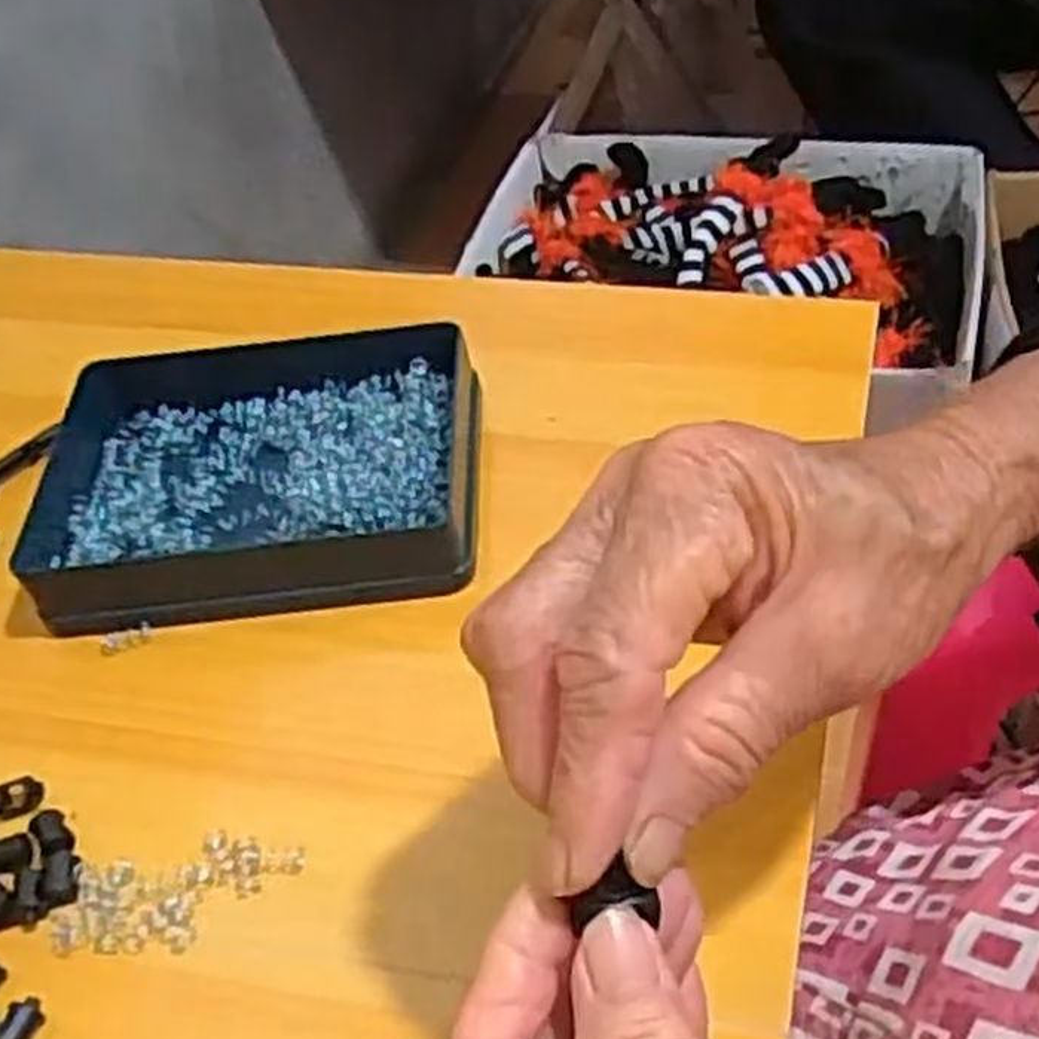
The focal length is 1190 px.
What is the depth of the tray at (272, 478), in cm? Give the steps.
Edge pixels: (27, 509), (479, 457)
True size ≈ 16.4 cm
Apparent size = √((479 − 27)² + (509 − 457)²) = 455 px
Distance = focal length × true size / apparent size = 1190 × 16.4 / 455 = 42.9 cm
